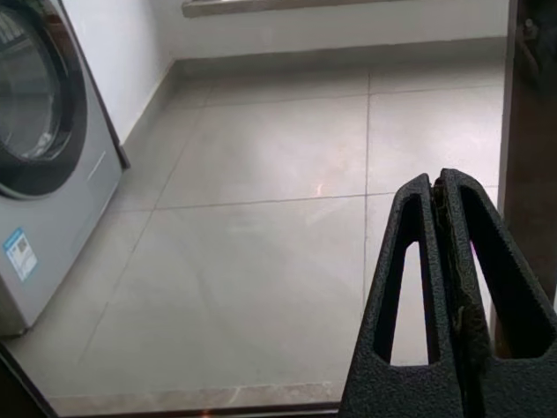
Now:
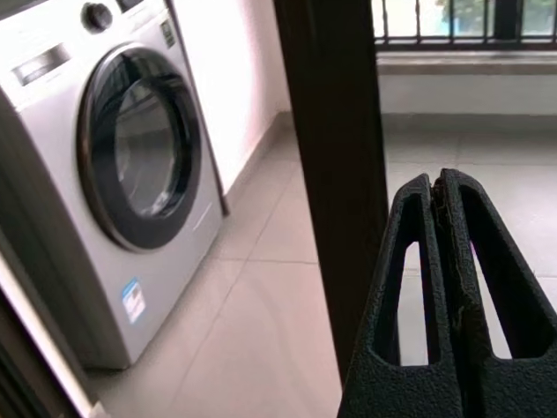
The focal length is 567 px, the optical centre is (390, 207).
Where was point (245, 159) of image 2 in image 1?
[141, 107]
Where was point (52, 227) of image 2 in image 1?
out of view
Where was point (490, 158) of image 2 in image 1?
[404, 86]
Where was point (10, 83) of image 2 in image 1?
out of view
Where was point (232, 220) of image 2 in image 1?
[133, 173]
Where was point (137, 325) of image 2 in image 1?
[30, 283]
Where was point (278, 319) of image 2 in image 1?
[193, 262]
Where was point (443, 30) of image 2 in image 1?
out of view
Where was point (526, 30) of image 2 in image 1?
out of view
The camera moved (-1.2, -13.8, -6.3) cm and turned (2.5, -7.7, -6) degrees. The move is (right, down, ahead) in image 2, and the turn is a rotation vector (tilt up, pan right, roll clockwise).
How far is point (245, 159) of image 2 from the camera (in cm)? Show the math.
In image 1: (141, 107)
Lens distortion: small
Without the rotation = (141, 107) rotated by (-2.5, 7.7, 6) degrees = (238, 116)
Disparity in y = 116 - 159 = -43 px
Pixels from centre = 116 - 207 = -91 px
Depth = (focal length * move down - pixels from centre * move ahead) / disparity = (567 * (-13.8) - (-91) * (-6.3)) / (-43) = (-7824.6 - 573.3) / (-43) = -8397.9 / (-43) = 195.3 cm
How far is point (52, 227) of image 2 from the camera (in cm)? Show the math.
In image 1: out of view, so can't triangulate
Estimated depth ~ 109.7 cm
